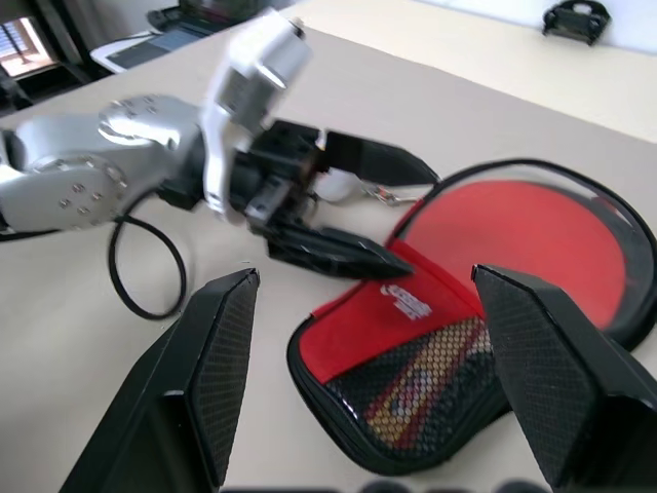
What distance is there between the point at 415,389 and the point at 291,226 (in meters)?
0.118

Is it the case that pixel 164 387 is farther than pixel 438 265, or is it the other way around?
pixel 438 265

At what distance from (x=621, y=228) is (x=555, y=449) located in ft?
1.051

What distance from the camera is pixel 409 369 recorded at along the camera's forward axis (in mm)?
241

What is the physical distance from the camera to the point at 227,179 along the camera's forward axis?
22.4cm

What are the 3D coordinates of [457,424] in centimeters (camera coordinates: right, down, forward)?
(7.5, 10.0, 22.7)

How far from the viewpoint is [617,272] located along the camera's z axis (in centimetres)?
28.9

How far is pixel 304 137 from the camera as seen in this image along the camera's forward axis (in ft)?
0.799

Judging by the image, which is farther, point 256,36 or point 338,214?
point 338,214

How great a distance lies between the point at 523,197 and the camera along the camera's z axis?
34.1cm

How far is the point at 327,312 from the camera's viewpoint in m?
0.275

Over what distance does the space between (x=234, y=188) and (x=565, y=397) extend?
0.196m

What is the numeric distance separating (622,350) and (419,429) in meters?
0.176

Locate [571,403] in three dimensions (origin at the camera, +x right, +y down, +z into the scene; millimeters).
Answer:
(40, 25, 65)

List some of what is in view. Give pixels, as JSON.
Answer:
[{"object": "table tennis paddle", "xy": [534, 235]}]

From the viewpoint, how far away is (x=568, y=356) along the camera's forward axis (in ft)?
0.215

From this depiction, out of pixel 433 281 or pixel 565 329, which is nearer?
pixel 565 329

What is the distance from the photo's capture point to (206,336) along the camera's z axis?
6.9cm
